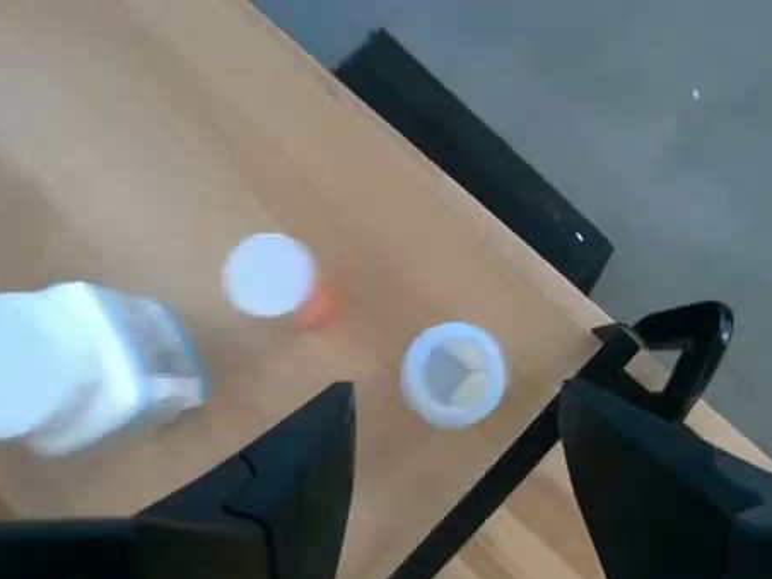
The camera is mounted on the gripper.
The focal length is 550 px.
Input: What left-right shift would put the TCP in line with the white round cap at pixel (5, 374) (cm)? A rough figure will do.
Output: Left by 12 cm.
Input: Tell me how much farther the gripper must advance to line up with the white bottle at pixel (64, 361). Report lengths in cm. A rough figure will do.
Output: Roughly 3 cm.
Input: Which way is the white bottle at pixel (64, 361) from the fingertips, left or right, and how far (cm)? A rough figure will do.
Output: Left by 10 cm.
